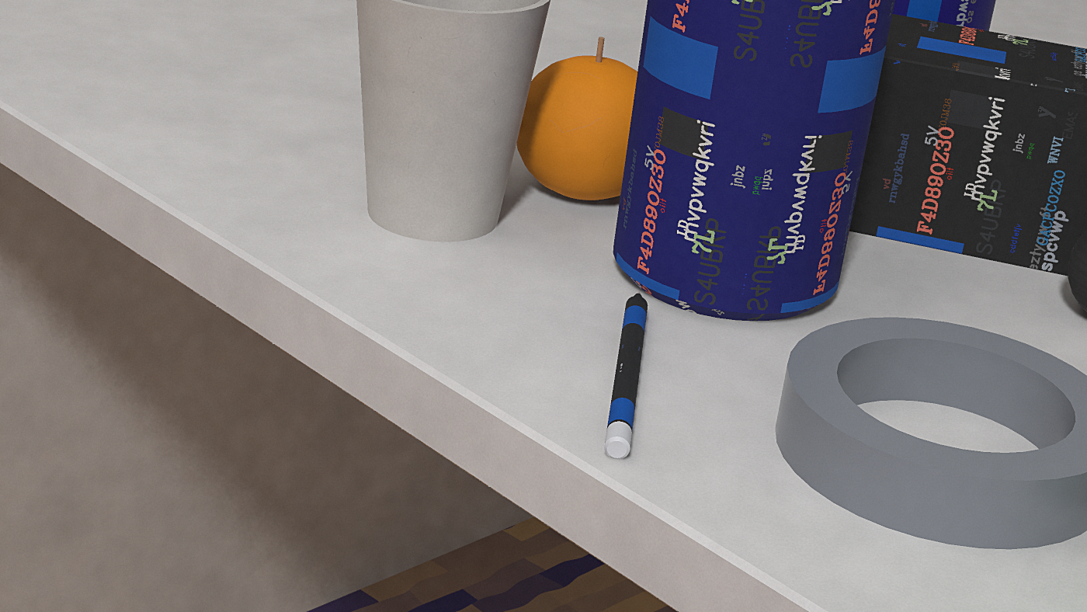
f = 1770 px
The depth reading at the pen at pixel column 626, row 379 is 585 millimeters.
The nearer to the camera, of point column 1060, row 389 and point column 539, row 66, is point column 1060, row 389.
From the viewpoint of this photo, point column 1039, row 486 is 522 millimeters away.
